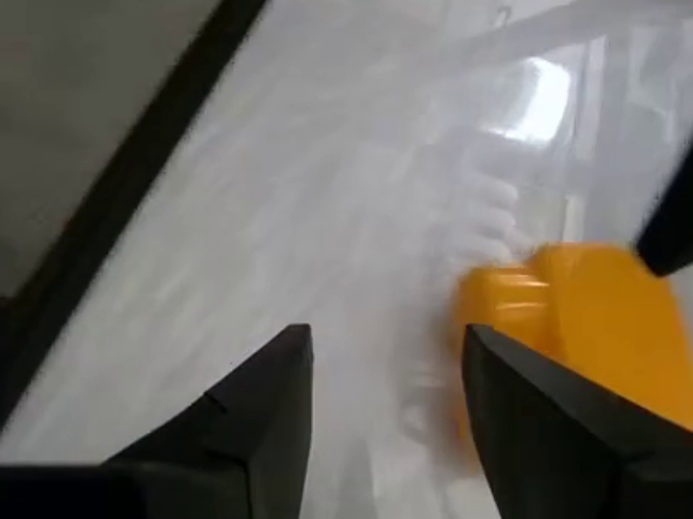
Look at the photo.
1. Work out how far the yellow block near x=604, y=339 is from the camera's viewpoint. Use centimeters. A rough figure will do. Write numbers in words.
fourteen centimetres
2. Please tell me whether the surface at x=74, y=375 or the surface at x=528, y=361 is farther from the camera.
the surface at x=74, y=375
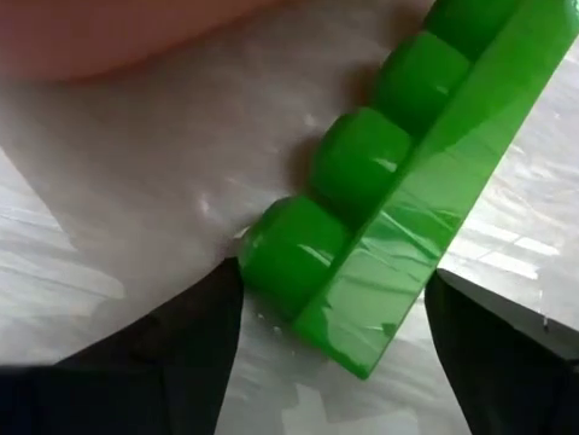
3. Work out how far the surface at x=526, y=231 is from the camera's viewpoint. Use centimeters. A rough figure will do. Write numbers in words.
thirteen centimetres
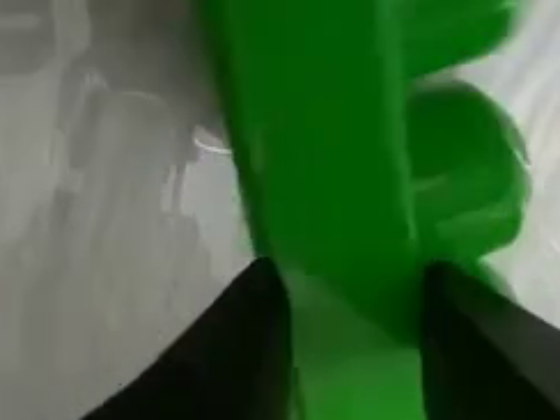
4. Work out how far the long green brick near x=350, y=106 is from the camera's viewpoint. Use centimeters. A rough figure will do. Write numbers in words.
nine centimetres
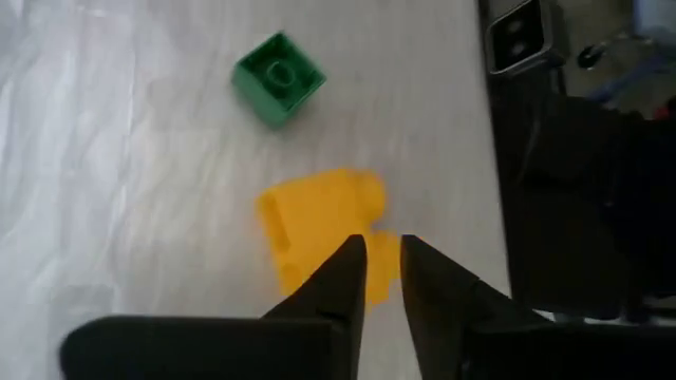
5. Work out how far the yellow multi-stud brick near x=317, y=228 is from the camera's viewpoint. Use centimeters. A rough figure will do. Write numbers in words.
fifteen centimetres
